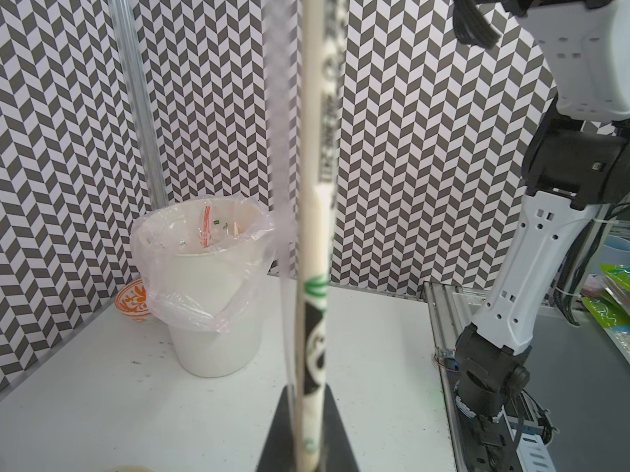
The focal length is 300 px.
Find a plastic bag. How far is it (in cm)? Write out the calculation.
Position in the image: (193, 263)
Opposite edges: (138, 269), (271, 261)
Apparent span = √((271 − 138)² + (269 − 261)²) = 133 px
True span ≈ 18.5 cm
Depth = focal length × true span / apparent span = 300 × 18.5 / 133 = 41.7 cm
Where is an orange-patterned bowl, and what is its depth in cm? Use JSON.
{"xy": [129, 301], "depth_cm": 60.4}
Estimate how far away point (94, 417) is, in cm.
46.1
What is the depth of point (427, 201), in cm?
65.2
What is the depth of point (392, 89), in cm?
58.1
